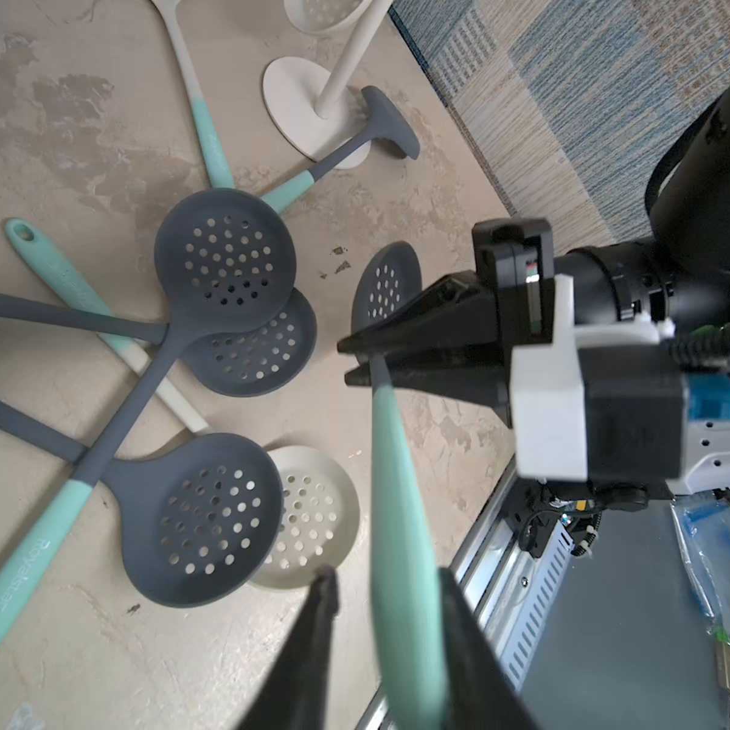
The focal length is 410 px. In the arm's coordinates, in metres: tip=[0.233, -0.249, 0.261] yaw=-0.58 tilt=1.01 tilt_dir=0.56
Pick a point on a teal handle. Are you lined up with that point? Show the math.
Teal handle: at (7, 594)
Going straight down, the gripper lands at: (388, 585)
Offset right in the image ~ -0.093 m
Offset up in the image ~ -0.015 m
Image right, in the arm's axes = (cos(yaw), sin(yaw)) = (cos(-0.58), sin(-0.58)) = (0.836, -0.548)
Image up, in the arm's axes = (-sin(yaw), cos(yaw)) = (0.548, 0.836)
Move = offset right * image right + offset up * image up = -0.093 * (0.836, -0.548) + (-0.015) * (0.548, 0.836) = (-0.086, 0.038) m
Target = tip + move = (0.233, -0.249) + (-0.086, 0.038) = (0.147, -0.211) m
Length of the move = sqrt((-0.086)**2 + 0.038**2) = 0.094 m
Lined up (within 0.02 m)? 0.094 >= 0.02, so no
